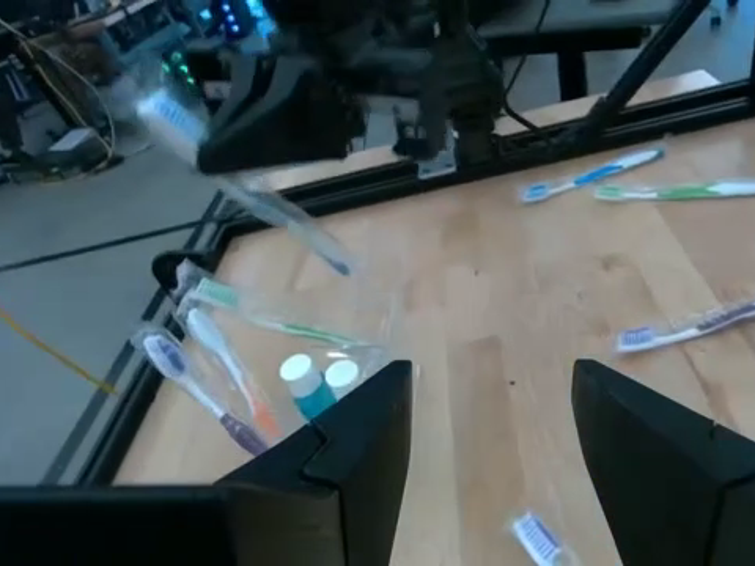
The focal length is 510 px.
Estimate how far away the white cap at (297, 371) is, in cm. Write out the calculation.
Actual size ≈ 2.7 cm
Endpoints: (289, 359), (311, 392)
Size in the image = √((311 − 289)² + (392 − 359)²) = 40 px
Distance = focal length × actual size / size in the image = 510 × 2.7 / 40 = 34.4 cm
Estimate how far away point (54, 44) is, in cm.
373.1
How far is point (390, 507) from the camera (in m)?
0.085
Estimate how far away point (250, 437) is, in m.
0.307
